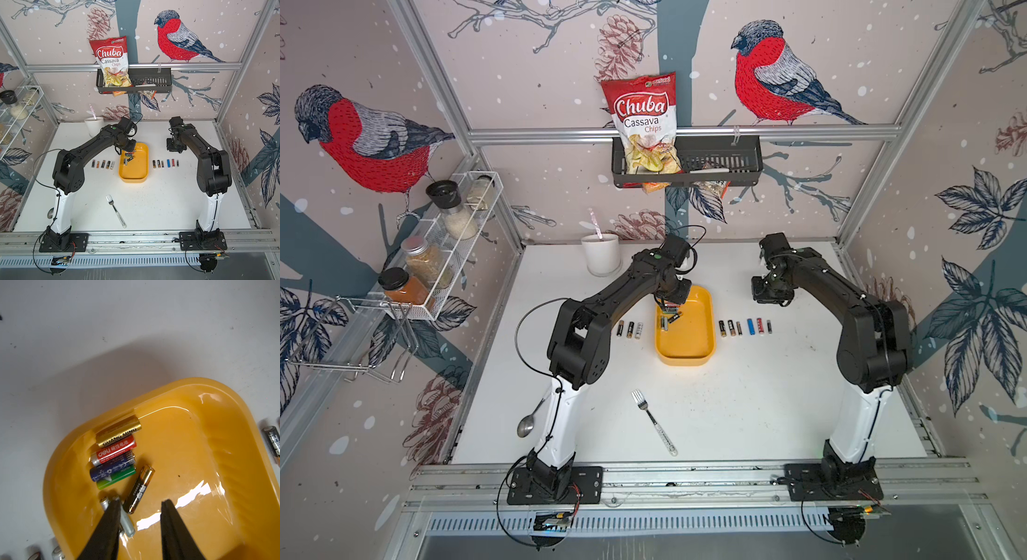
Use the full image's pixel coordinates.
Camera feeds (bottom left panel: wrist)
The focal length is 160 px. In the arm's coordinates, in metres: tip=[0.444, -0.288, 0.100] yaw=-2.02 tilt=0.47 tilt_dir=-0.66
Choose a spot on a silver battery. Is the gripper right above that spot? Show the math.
Silver battery: pixel (127, 524)
Going straight down, the gripper lands at: (135, 467)
Gap right in the picture ≈ -0.008 m
Gap up in the picture ≈ -0.059 m
Picture right, in the arm's axes = (cos(yaw), sin(yaw)) = (cos(-2.02), sin(-2.02)) = (-0.434, -0.901)
Picture up, in the arm's axes = (-sin(yaw), cos(yaw)) = (0.901, -0.434)
Move = gap right * picture right + gap up * picture up = -0.008 * (-0.434, -0.901) + (-0.059) * (0.901, -0.434) = (-0.050, 0.033) m
Target = tip + move = (0.444, -0.288) + (-0.050, 0.033) = (0.394, -0.255) m
Length of the move = sqrt((-0.050)^2 + 0.033^2) = 0.060 m
Lined up (within 0.02 m)? 0.060 >= 0.02, so no
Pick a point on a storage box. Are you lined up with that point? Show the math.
Storage box: pixel (223, 473)
Going straight down, the gripper lands at: (135, 467)
Gap right in the picture ≈ 0.102 m
Gap up in the picture ≈ -0.012 m
Picture right, in the arm's axes = (cos(yaw), sin(yaw)) = (cos(-2.02), sin(-2.02)) = (-0.434, -0.901)
Picture up, in the arm's axes = (-sin(yaw), cos(yaw)) = (0.901, -0.434)
Move = gap right * picture right + gap up * picture up = 0.102 * (-0.434, -0.901) + (-0.012) * (0.901, -0.434) = (-0.055, -0.087) m
Target = tip + move = (0.444, -0.288) + (-0.055, -0.087) = (0.389, -0.375) m
Length of the move = sqrt((-0.055)^2 + (-0.087)^2) = 0.103 m
Lined up (within 0.02 m)? 0.103 >= 0.02, so no
